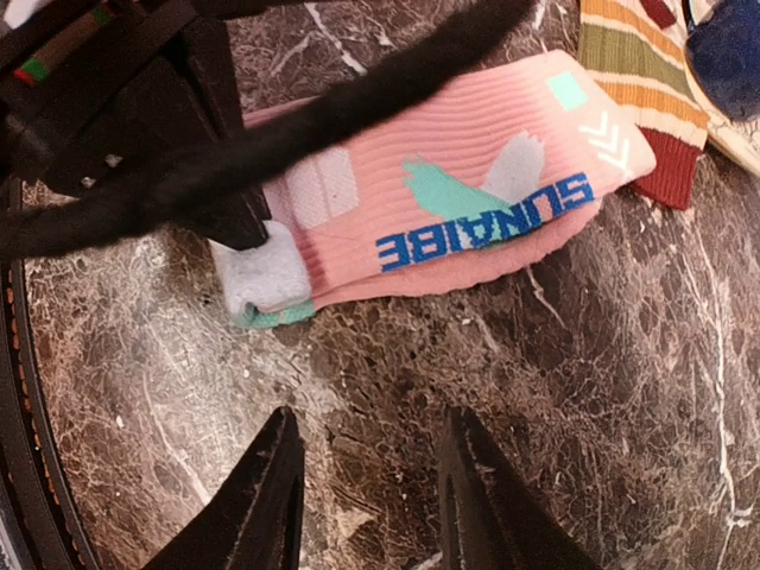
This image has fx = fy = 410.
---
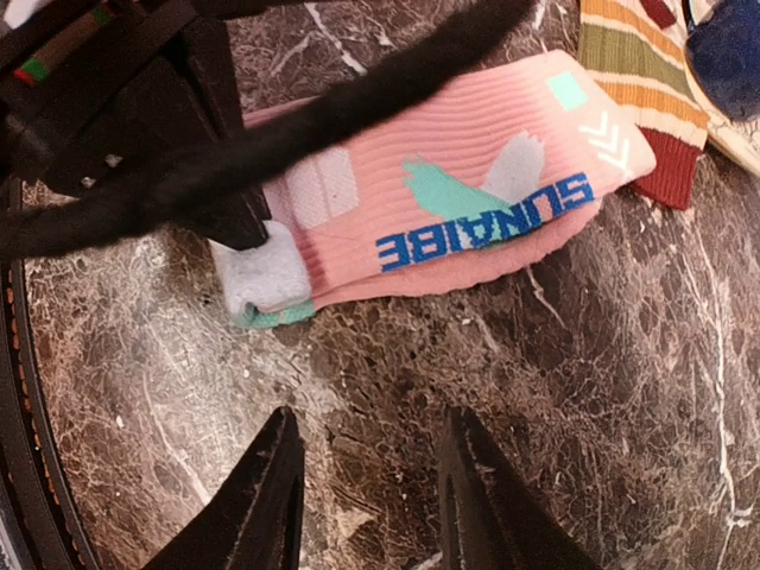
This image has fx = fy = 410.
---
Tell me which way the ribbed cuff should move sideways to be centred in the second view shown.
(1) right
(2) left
(2)
